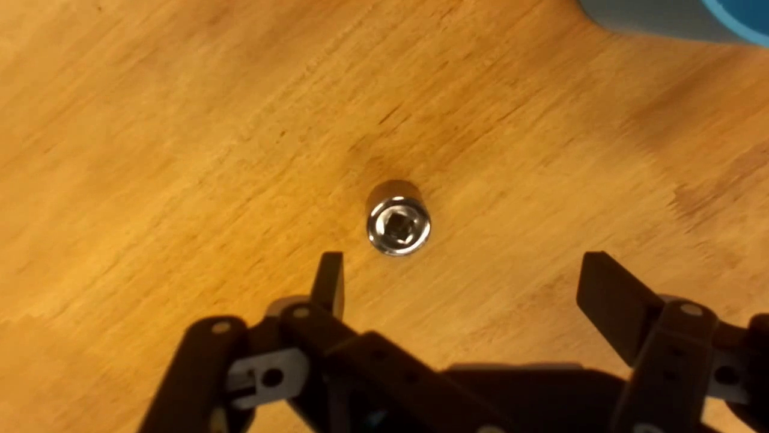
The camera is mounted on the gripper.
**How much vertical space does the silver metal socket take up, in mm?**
approximately 23 millimeters

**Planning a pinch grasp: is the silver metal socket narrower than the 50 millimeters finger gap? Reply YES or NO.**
YES

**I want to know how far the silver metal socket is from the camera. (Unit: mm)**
approximately 182 millimeters

